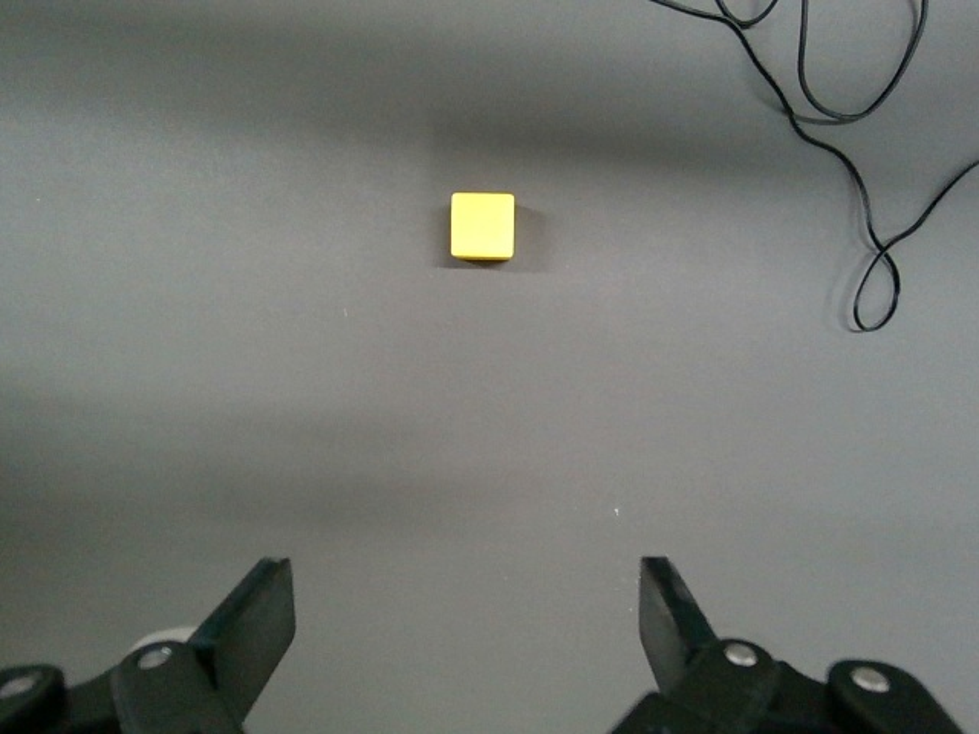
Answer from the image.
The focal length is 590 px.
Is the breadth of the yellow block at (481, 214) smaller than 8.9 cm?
Yes.

